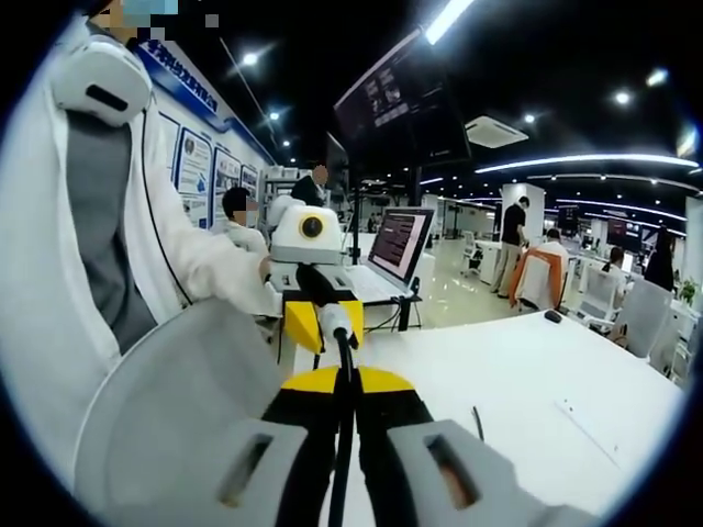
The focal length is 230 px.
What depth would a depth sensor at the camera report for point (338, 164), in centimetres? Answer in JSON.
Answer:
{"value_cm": 145}
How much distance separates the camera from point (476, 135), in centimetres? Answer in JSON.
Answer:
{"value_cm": 263}
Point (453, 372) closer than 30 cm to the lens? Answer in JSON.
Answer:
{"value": false}
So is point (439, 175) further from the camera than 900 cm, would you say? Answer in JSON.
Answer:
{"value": false}
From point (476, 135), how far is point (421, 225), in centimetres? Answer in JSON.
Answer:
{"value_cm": 312}
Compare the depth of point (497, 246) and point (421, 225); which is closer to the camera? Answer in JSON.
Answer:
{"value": "point (421, 225)"}
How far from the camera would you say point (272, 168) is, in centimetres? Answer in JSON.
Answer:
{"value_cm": 431}
